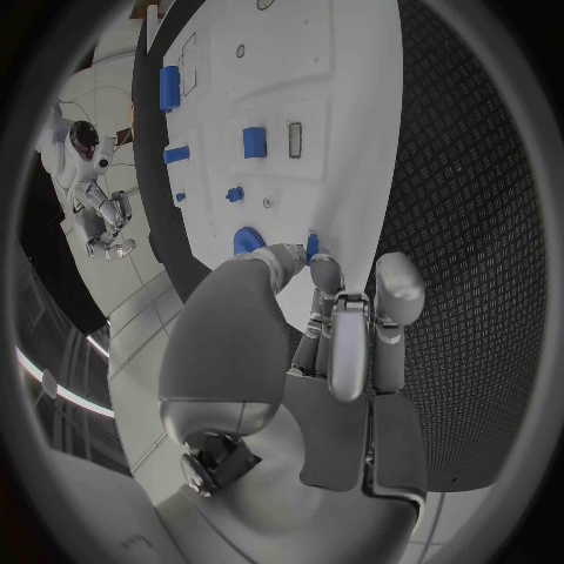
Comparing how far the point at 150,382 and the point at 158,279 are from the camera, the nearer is the point at 150,382.
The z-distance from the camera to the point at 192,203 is 247 millimetres.
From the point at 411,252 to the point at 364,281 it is 47 millimetres.
